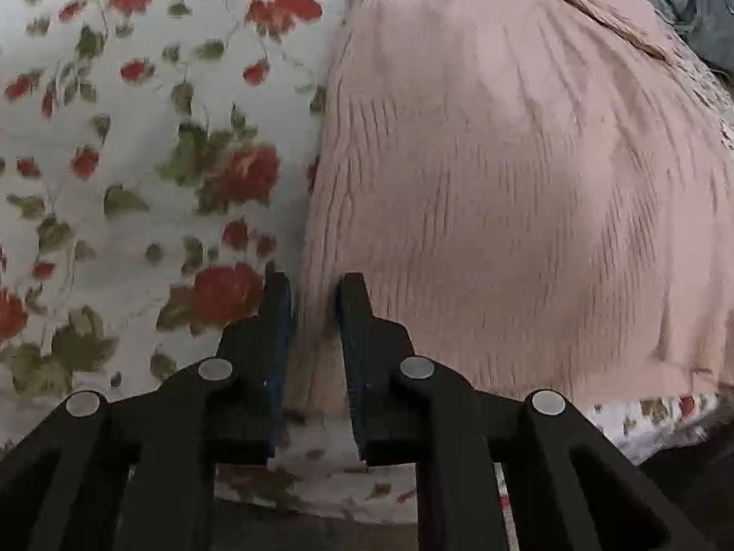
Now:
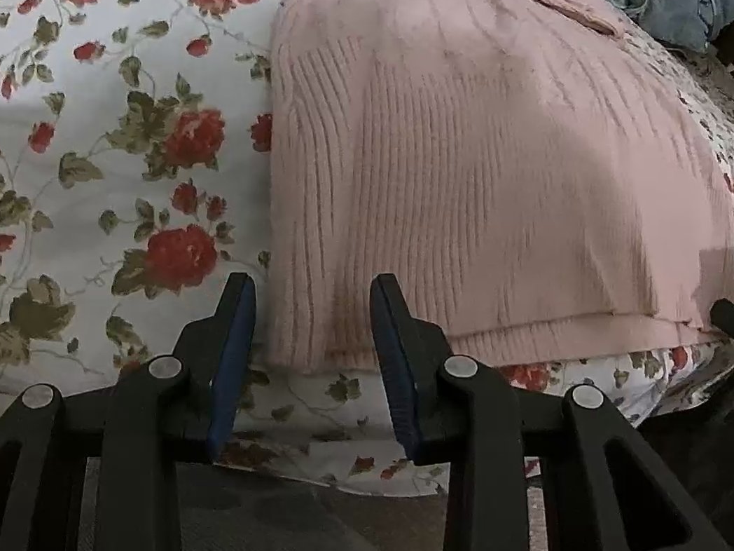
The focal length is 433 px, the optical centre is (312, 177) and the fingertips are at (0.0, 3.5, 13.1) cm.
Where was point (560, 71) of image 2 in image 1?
[613, 107]
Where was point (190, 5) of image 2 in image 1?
[247, 23]
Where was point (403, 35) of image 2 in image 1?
[463, 63]
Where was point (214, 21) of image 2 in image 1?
[273, 43]
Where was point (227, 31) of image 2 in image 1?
[287, 56]
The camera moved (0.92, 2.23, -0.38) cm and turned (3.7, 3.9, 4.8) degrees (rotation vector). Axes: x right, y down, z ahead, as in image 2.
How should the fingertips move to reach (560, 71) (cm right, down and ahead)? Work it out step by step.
Match in image 1: (613, 107)
Lens distortion: large, but it mostly cancels out here
With the camera's turn undone = (613, 107) rotated by (-3.7, -3.9, -4.8) degrees = (563, 115)
Shift in y = 115 - 71 = 44 px
Pixels from centre = 115 - 177 = -62 px
Depth = (focal length · move down - pixels from centre · move ahead) / shift = (433 · 2.23 - (-62) · (-0.38)) / 44 = (965.59 - 23.56) / 44 = 942.03 / 44 = 21.4 cm
Right of the camera ≈ 14.3 cm
Down from the camera ≈ -6.1 cm
Offset = (right, down, depth) - fingertips = (14.3, -6.1, 21.4) - (0.0, 3.5, 13.1) = (14.3, -9.6, 8.3) cm
Between the fingers? no
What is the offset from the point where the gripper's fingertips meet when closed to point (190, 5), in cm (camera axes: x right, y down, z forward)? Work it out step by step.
Match in image 1: (247, 23)
Lens distortion: too large to triangulate
Estimated depth ≈ 15.1 cm
Right of the camera ≈ -4.7 cm
Down from the camera ≈ -6.5 cm
Offset = (right, down, depth) - fingertips = (-4.7, -6.5, 15.1) - (0.0, 3.5, 13.1) = (-4.7, -10.0, 2.0) cm
Between the fingers? no
